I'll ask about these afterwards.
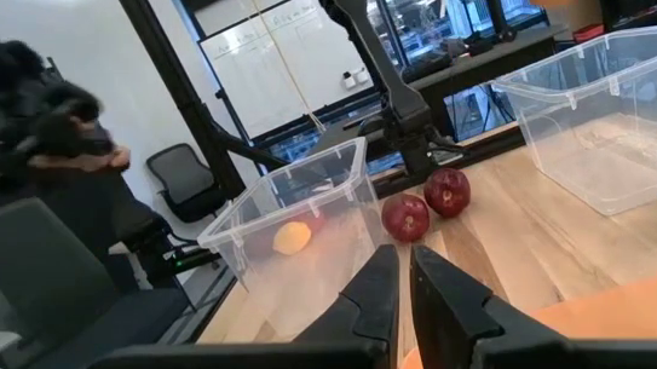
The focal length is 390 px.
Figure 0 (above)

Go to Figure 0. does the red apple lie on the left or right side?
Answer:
Right
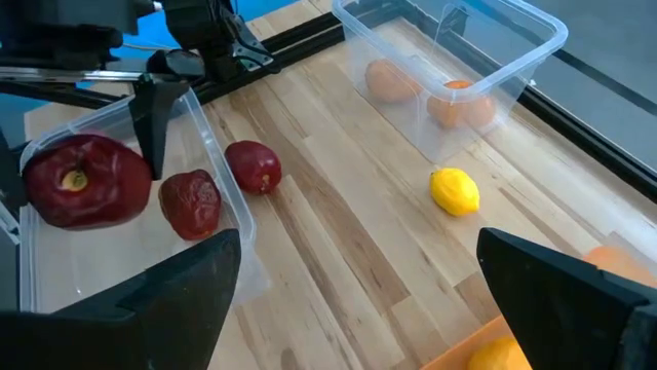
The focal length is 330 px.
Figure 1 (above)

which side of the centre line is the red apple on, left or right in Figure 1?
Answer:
Left
